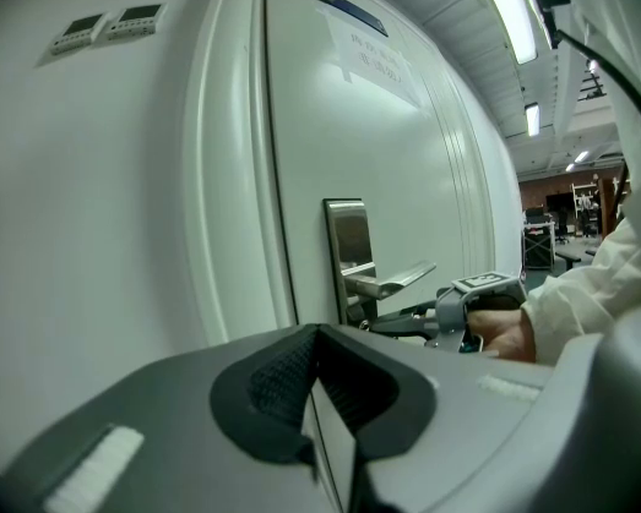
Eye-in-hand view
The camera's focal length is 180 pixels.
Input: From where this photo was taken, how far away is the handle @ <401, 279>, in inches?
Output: 9 inches
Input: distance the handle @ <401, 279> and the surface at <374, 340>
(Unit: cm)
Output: 16 centimeters
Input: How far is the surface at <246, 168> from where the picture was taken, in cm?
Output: 18 centimeters
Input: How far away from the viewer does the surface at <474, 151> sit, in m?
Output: 0.62 meters
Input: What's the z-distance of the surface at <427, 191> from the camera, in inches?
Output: 15 inches
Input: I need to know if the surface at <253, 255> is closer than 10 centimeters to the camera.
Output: No
